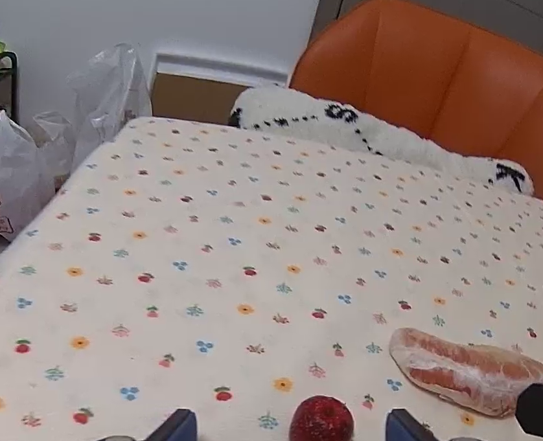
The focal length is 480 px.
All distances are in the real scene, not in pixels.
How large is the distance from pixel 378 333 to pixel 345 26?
655 mm

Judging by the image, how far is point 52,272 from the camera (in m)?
0.224

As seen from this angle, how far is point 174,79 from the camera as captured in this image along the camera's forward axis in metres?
1.524

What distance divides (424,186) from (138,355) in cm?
31.3

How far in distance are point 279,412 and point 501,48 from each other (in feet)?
2.547

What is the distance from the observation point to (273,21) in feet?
4.979

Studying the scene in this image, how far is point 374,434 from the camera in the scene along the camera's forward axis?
0.589 ft

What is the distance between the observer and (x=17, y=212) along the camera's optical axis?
1254mm

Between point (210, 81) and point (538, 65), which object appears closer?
point (538, 65)

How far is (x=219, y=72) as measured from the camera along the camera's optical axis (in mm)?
1577

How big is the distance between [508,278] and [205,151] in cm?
25.0

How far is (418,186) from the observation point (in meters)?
0.418

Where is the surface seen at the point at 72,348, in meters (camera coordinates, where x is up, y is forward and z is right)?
(-0.051, 0.186, -0.085)

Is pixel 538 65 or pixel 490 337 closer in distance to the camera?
pixel 490 337

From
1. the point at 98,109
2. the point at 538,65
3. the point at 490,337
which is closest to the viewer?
the point at 490,337

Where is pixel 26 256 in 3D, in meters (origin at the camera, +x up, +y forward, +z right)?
(-0.014, 0.229, -0.128)

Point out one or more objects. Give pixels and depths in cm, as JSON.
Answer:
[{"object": "small dark red fruit", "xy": [322, 427], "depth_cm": 15.8}, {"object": "black rack", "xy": [13, 88], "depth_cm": 152.3}, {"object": "orange chair", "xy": [442, 79], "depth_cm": 76.6}, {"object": "white fluffy cushion", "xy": [383, 138], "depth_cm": 70.2}]

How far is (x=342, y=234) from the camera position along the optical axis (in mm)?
312
